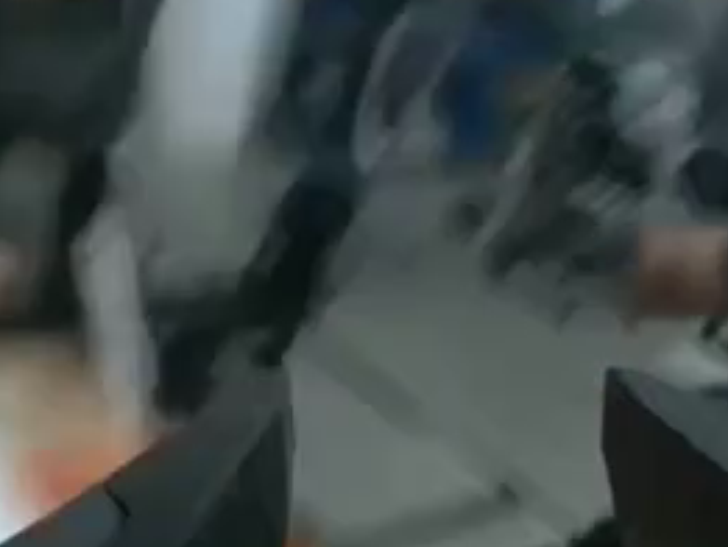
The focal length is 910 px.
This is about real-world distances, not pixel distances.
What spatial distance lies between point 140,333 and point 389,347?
2347 mm

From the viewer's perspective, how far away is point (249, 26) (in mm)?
3430

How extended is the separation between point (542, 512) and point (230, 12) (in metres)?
2.181

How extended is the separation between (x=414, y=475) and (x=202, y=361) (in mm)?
1586

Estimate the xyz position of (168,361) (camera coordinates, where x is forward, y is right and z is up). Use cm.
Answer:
(84.3, -18.0, -8.1)

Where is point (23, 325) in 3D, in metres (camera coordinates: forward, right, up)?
(0.736, -0.275, -0.041)

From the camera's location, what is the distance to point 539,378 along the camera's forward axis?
3107 mm

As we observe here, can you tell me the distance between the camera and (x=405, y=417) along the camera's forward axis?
2.631 m

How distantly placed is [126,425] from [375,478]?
67.55 inches

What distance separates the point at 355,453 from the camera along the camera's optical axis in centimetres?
239.5

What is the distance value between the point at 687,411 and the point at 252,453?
0.043 m

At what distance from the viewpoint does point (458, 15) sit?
3751mm

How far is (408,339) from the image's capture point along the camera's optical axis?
3.155 meters

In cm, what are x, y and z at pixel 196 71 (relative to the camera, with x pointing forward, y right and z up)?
(349.6, -64.8, 78.7)

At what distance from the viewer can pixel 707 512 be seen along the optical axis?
8.1 centimetres

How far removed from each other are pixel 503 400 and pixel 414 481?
0.645 m

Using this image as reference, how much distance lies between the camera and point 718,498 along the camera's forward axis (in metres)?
0.079

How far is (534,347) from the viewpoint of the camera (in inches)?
131.39
